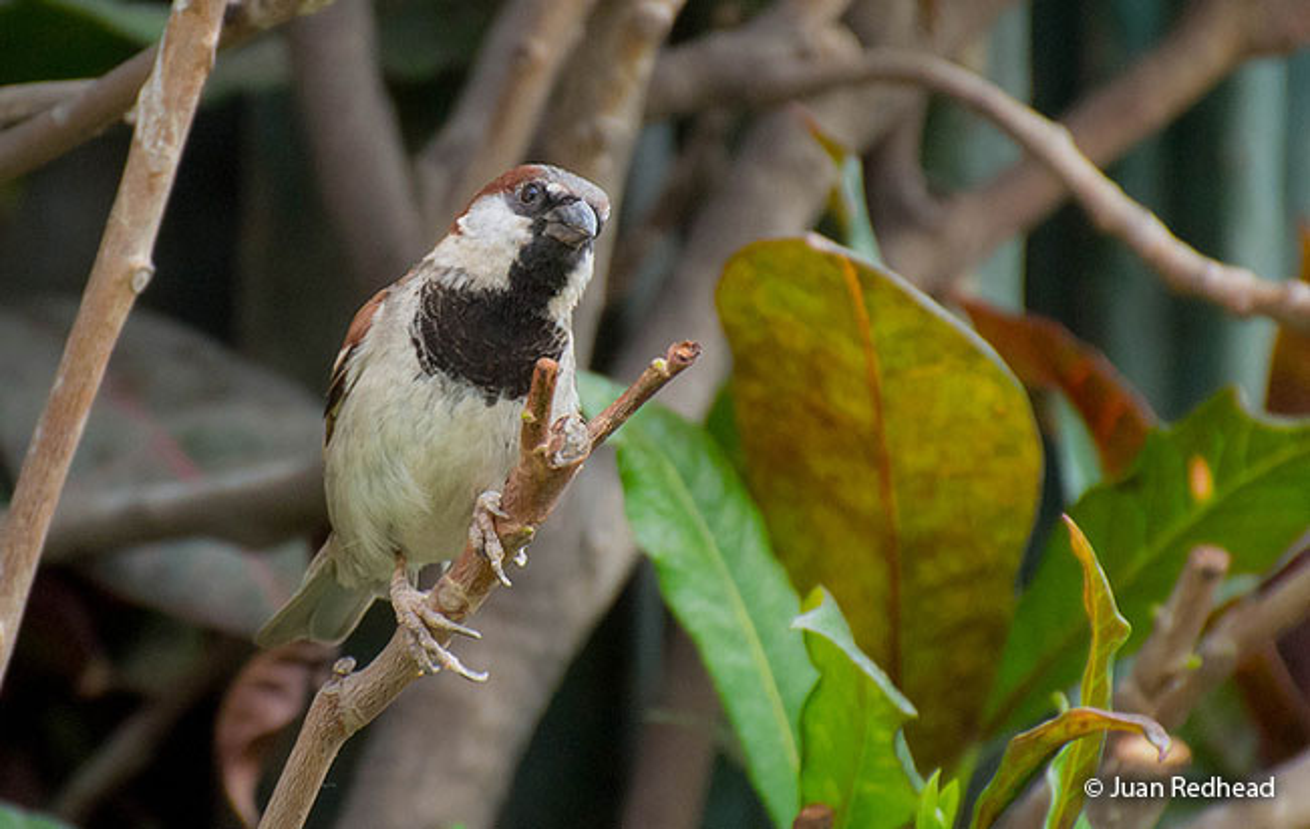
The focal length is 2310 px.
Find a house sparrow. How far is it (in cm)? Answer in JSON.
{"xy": [441, 403], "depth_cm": 52.2}
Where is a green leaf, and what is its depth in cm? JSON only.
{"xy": [884, 465], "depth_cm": 59.8}
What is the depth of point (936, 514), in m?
0.606
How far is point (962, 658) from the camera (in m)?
0.634
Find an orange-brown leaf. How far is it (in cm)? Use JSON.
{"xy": [1071, 377], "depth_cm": 70.9}
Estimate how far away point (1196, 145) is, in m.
0.843
